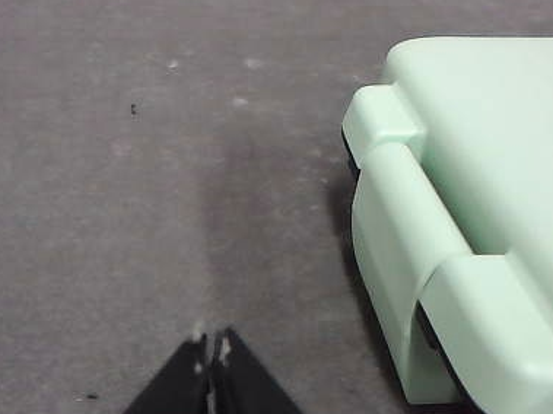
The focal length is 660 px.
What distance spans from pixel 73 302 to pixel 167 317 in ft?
0.141

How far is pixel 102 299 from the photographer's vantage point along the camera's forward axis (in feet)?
0.960

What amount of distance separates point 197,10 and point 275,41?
10.4cm

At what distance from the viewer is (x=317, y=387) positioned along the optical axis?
26.3 cm

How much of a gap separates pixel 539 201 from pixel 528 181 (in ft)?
0.039

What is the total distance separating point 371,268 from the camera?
0.279m

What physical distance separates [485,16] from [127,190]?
1.417 feet

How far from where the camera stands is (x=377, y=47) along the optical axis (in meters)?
0.567

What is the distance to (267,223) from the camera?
1.145 ft

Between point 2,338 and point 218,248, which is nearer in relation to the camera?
point 2,338

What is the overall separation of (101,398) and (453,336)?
0.132m

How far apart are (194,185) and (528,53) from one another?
0.182 meters

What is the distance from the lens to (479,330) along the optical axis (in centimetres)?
19.1

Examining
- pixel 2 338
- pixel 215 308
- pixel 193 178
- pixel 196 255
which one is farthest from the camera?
pixel 193 178

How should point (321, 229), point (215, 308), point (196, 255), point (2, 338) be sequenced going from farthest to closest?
point (321, 229), point (196, 255), point (215, 308), point (2, 338)

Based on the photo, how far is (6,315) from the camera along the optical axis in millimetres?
279

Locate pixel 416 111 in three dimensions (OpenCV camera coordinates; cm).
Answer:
(5.9, -4.1, 28.9)

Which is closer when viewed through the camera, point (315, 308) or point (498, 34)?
point (315, 308)

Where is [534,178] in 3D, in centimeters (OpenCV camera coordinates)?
(8.6, -1.0, 23.4)

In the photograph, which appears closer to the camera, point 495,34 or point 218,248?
point 218,248

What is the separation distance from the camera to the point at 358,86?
49.9 cm

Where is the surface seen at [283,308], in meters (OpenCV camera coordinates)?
(0.003, 0.045, 0.298)

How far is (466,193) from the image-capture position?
0.799ft
